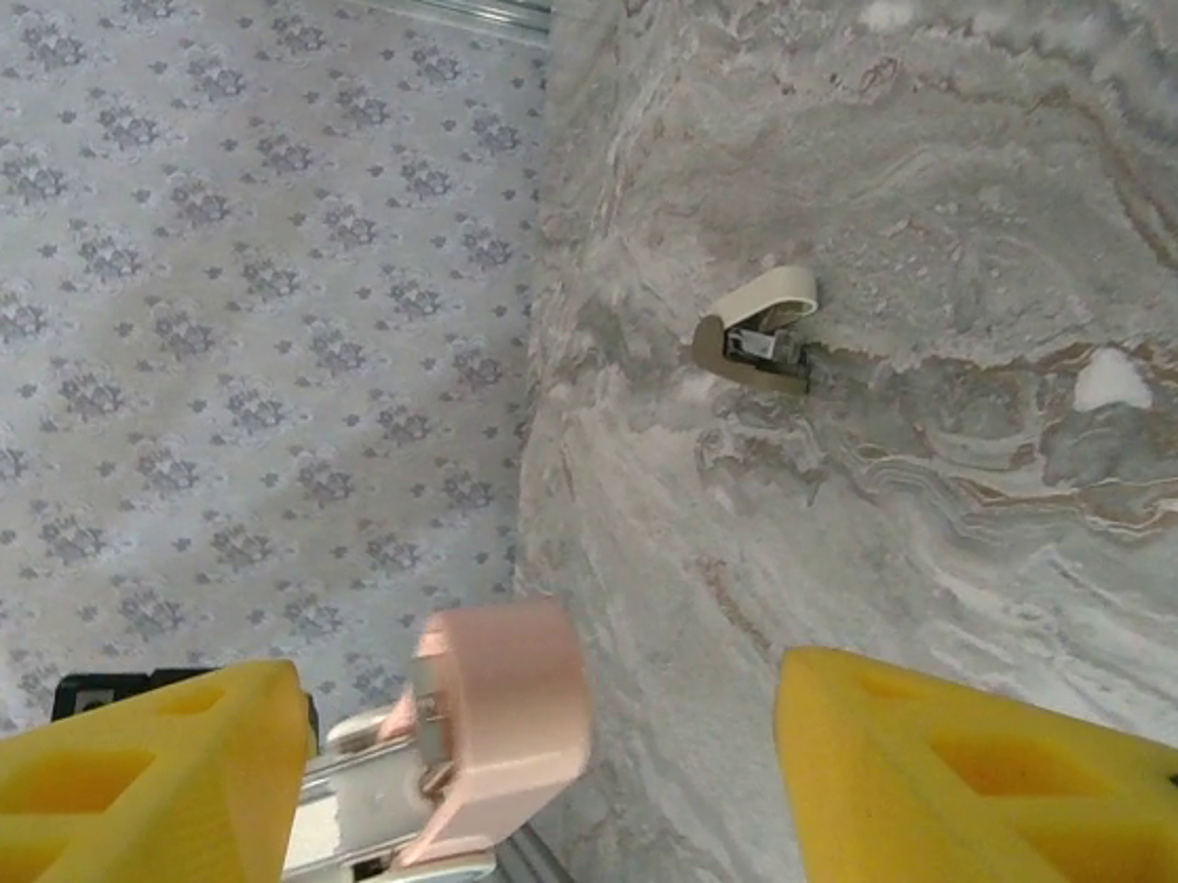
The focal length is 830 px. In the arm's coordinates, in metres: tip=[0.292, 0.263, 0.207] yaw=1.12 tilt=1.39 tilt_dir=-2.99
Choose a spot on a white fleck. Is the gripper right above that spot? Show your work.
White fleck: at (1107, 381)
Going straight down, the gripper lands: right of the image
Error right in the image ≈ -0.047 m
Error up in the image ≈ 0.094 m
Image right, in the arm's axes = (cos(yaw), sin(yaw)) = (cos(1.12), sin(1.12)) = (0.436, 0.900)
Image up, in the arm's axes = (-sin(yaw), cos(yaw)) = (-0.900, 0.436)
Move = error right × image right + error up × image up = -0.047 × (0.436, 0.900) + 0.094 × (-0.900, 0.436) = (-0.105, -0.001) m
New position = tip + move = (0.292, 0.263) + (-0.105, -0.001) = (0.187, 0.262) m
Distance to move = √((-0.105)² + (-0.001)²) = 0.105 m
Lined up (within 0.02 m)? 0.105 ≥ 0.02, so no
